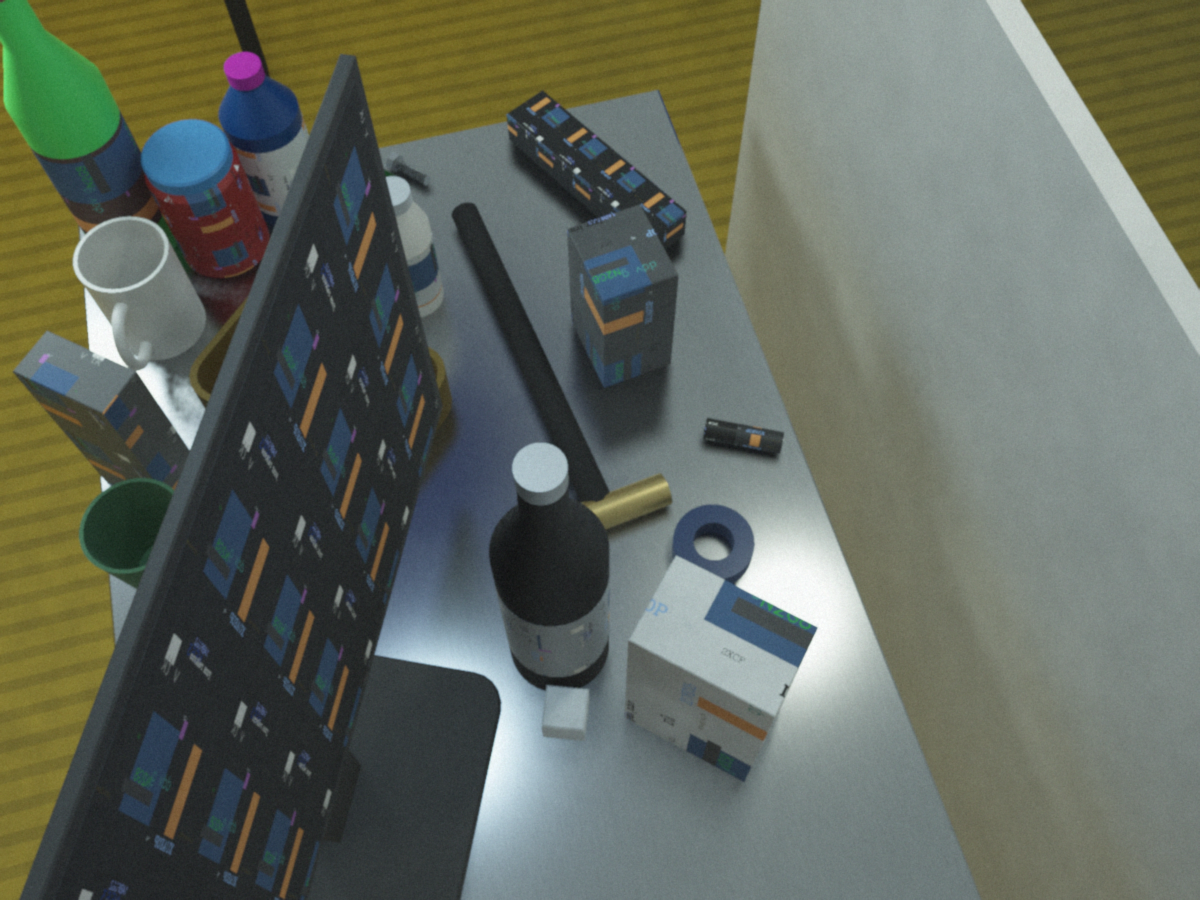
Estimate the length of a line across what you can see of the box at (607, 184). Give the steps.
Real size ~ 20.2 cm
Edge pixels: (516, 108), (675, 241)
Apparent size = sqrt((675 - 516)**2 + (241 - 108)**2) = 207 px
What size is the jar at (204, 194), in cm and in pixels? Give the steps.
Real size ~ 13.9 cm
Edge pixels: (170, 124), (243, 272)
Apparent size = sqrt((243 - 170)**2 + (272 - 124)**2) = 165 px
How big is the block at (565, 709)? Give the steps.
Real size ~ 3.6 cm
Edge pixels: (562, 738), (568, 687)
Apparent size = sqrt((568 - 562)**2 + (738 - 687)**2) = 51 px
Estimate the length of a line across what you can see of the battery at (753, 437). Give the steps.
Real size ~ 6.6 cm
Edge pixels: (703, 427), (782, 443)
Apparent size = sqrt((782 - 703)**2 + (443 - 427)**2) = 81 px
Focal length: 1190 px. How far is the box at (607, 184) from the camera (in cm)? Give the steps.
Depth = focal length * real size / apparent size = 1190 * 20.2 / 207 = 116.1 cm
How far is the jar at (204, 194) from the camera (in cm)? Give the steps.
Depth = focal length * real size / apparent size = 1190 * 13.9 / 165 = 100.2 cm
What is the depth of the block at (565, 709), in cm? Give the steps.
Depth = focal length * real size / apparent size = 1190 * 3.6 / 51 = 84.0 cm
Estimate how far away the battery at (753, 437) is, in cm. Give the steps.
Depth = focal length * real size / apparent size = 1190 * 6.6 / 81 = 97.0 cm
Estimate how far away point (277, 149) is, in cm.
101.2
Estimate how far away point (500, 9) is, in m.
2.38
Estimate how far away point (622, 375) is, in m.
1.01
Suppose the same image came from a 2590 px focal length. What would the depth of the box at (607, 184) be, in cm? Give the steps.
Depth = focal length * real size / apparent size = 2590 * 20.2 / 207 = 252.7 cm
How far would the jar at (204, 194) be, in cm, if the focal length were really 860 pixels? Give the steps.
Depth = focal length * real size / apparent size = 860 * 13.9 / 165 = 72.4 cm
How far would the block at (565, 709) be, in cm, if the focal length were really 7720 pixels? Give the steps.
Depth = focal length * real size / apparent size = 7720 * 3.6 / 51 = 544.9 cm
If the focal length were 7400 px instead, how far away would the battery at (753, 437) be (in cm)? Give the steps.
Depth = focal length * real size / apparent size = 7400 * 6.6 / 81 = 603.0 cm
